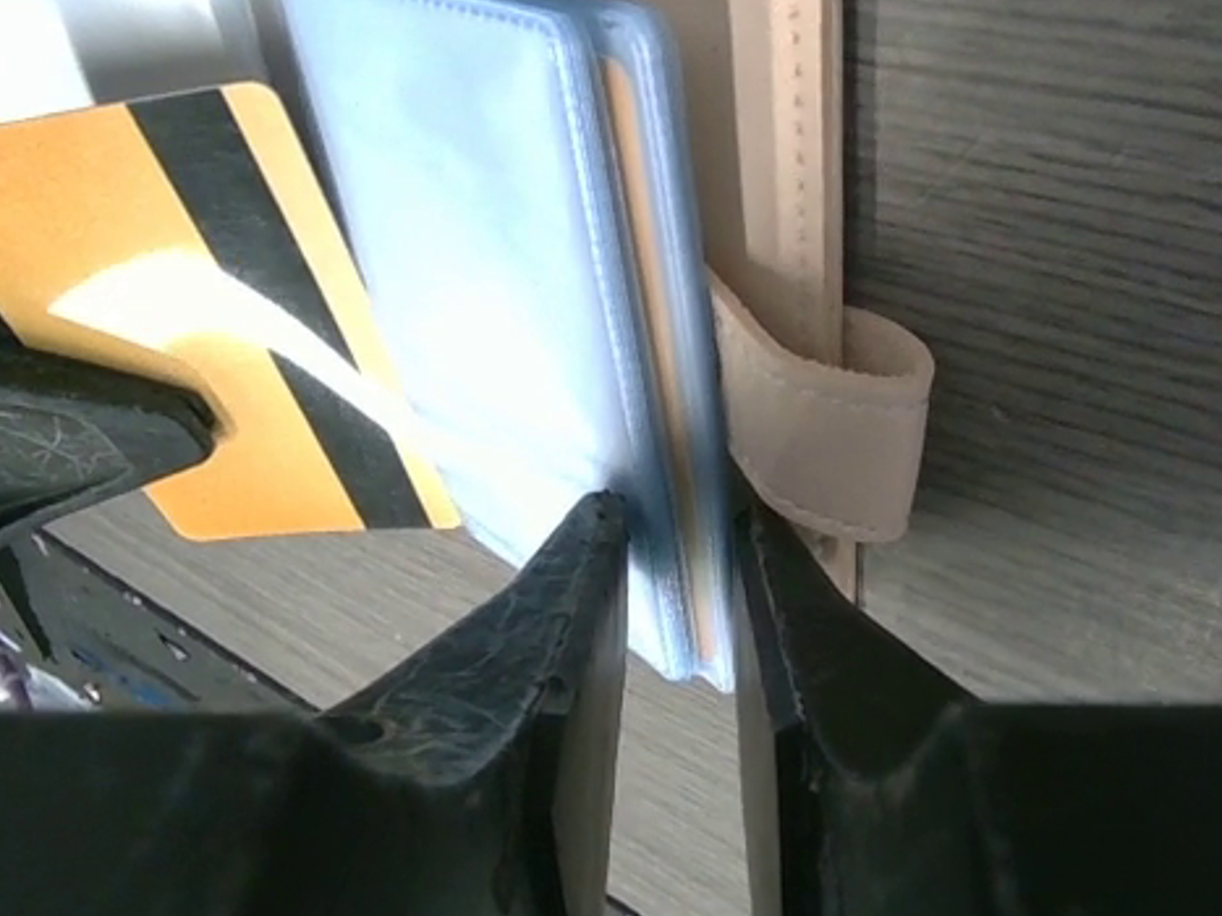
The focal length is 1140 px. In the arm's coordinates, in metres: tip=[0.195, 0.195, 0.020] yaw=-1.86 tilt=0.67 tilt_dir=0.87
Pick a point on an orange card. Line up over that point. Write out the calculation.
Orange card: at (176, 299)
Where the gripper would land: (679, 522)
Offset right in the picture ≈ -0.082 m
Offset up in the picture ≈ 0.013 m
Picture right, in the arm's axes = (cos(yaw), sin(yaw)) = (cos(-1.86), sin(-1.86)) = (-0.285, -0.958)
Picture up, in the arm's axes = (-sin(yaw), cos(yaw)) = (0.958, -0.285)
Move = offset right × picture right + offset up × picture up = -0.082 × (-0.285, -0.958) + 0.013 × (0.958, -0.285) = (0.036, 0.075) m
New position = tip + move = (0.195, 0.195) + (0.036, 0.075) = (0.231, 0.270) m
Length of the move = √(0.036² + 0.075²) = 0.083 m
Lined up already (within 0.02 m)? 0.083 ≥ 0.02, so no
